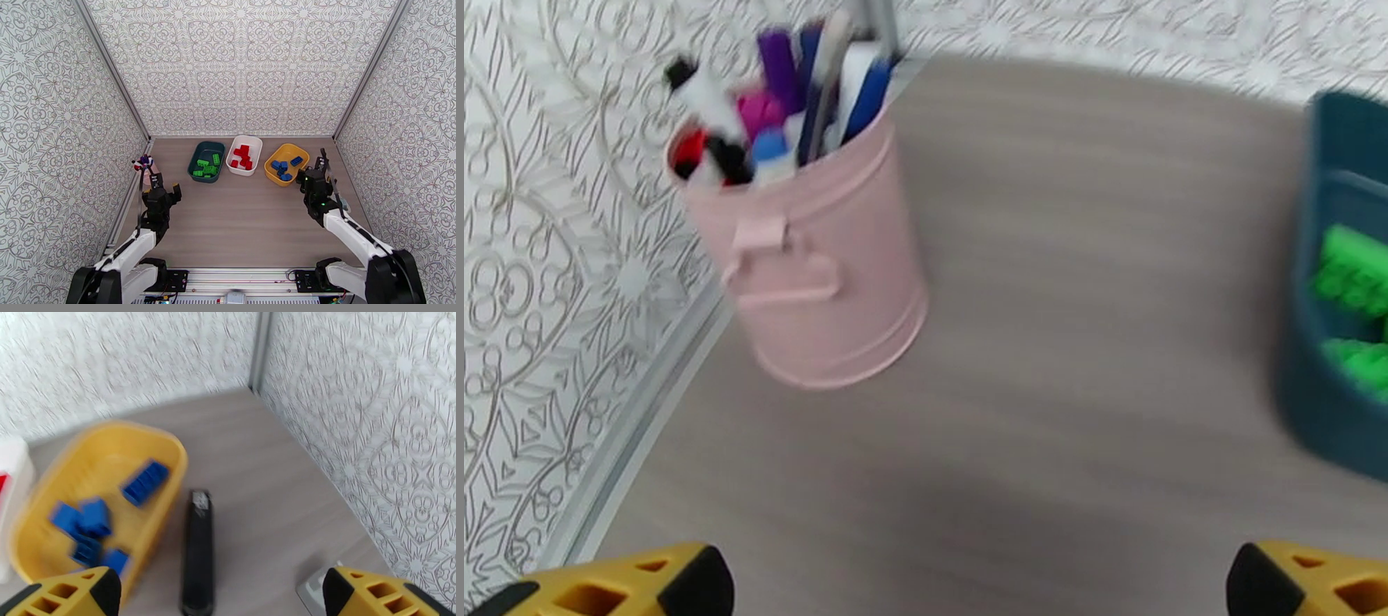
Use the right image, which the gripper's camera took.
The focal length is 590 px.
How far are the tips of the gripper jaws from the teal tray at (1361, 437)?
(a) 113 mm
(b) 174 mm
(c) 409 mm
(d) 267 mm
b
